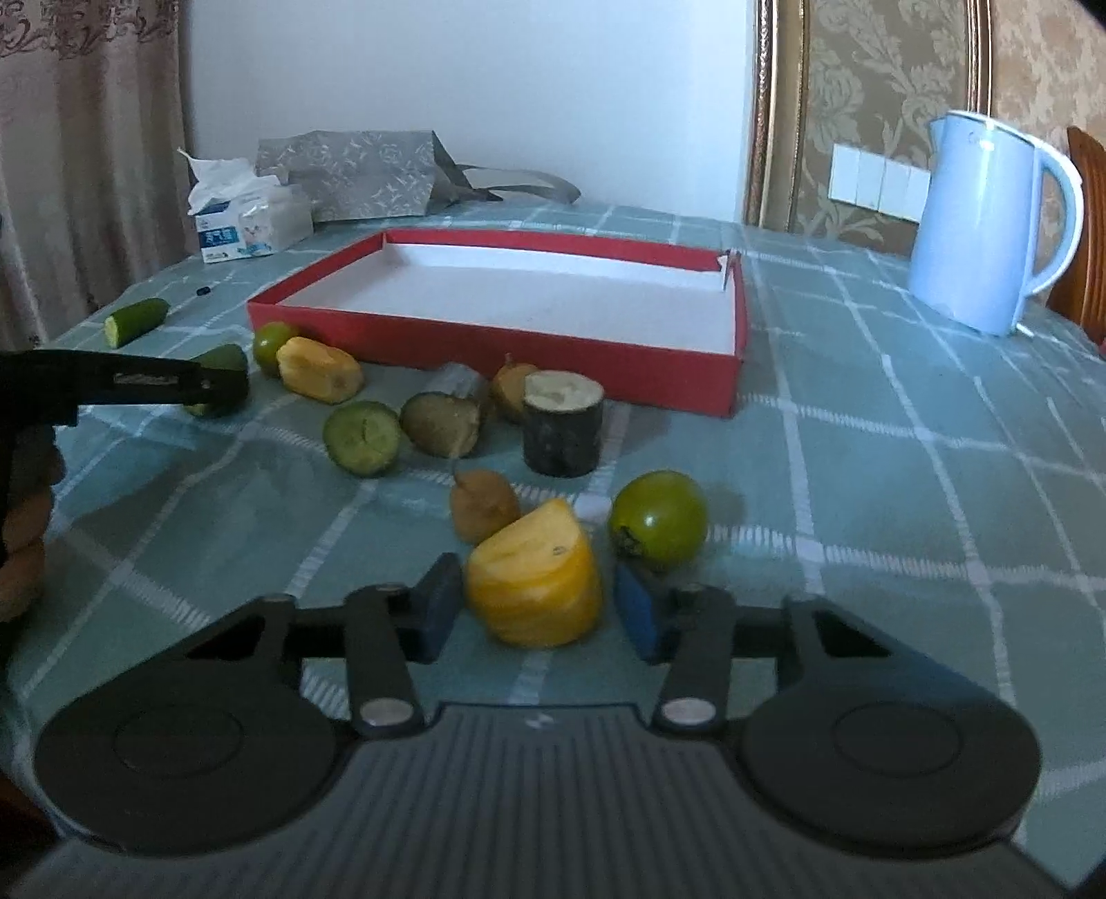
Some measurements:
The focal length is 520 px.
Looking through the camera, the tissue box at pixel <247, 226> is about twenty inches away.
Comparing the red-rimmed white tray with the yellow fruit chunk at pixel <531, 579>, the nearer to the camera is the yellow fruit chunk.
